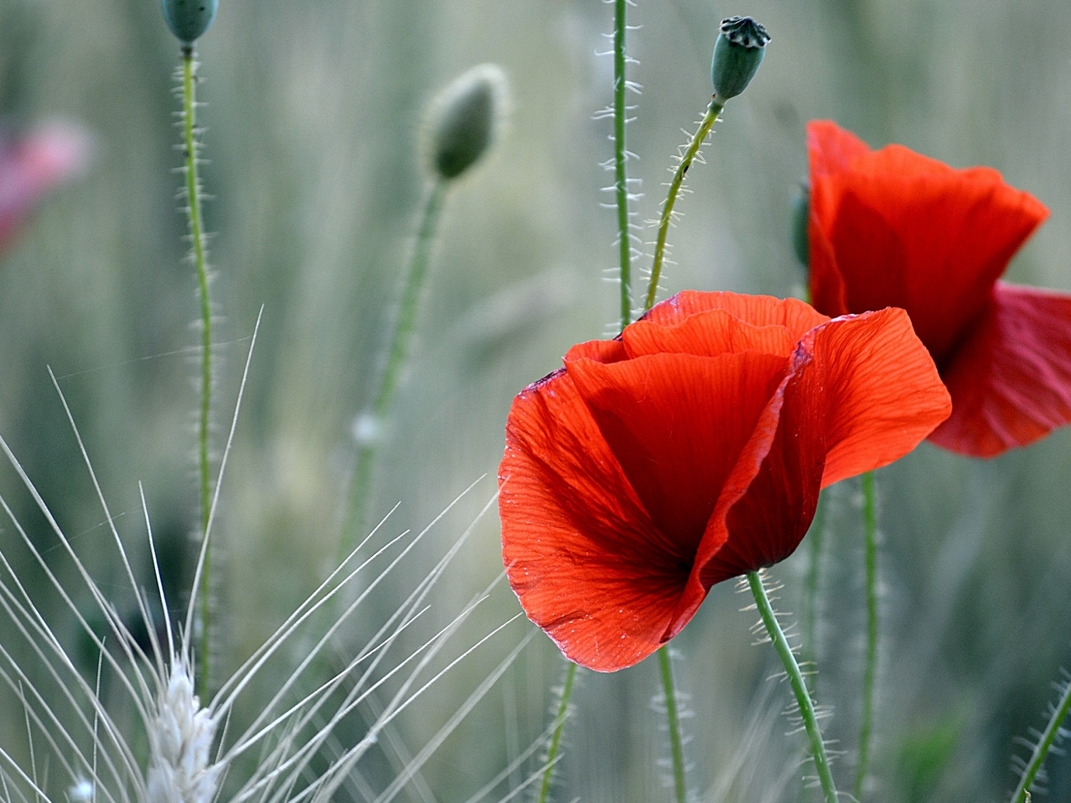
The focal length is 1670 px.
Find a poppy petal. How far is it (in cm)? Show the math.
Pixel: (581, 535)
Edges: (528, 388), (630, 663)
Span in pixels = sqrt((630 - 528)^2 + (663 - 388)^2) = 293 px
Actual span: about 3.6 cm
Distance from the camera = focal length * actual span / span in pixels = 1670 * 3.6 / 293 = 20.5 cm
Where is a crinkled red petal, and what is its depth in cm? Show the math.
Pixel: (820, 438)
Edges: (670, 636), (912, 332)
Span in pixels = sqrt((912 - 670)^2 + (636 - 332)^2) = 389 px
Actual span: about 4.7 cm
Distance from the camera = focal length * actual span / span in pixels = 1670 * 4.7 / 389 = 20.2 cm
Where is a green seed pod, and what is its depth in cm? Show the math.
Pixel: (464, 121)
Edges: (434, 174), (496, 66)
Span in pixels = sqrt((496 - 434)^2 + (174 - 66)^2) = 125 px
Actual span: about 2.3 cm
Distance from the camera = focal length * actual span / span in pixels = 1670 * 2.3 / 125 = 30.7 cm
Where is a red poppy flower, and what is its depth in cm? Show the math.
Pixel: (695, 459)
Edges: (511, 575), (909, 321)
Span in pixels = sqrt((909 - 511)^2 + (575 - 321)^2) = 472 px
Actual span: about 5.7 cm
Distance from the camera = focal length * actual span / span in pixels = 1670 * 5.7 / 472 = 20.2 cm
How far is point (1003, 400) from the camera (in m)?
0.250
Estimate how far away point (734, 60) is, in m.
0.203
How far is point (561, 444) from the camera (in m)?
0.204
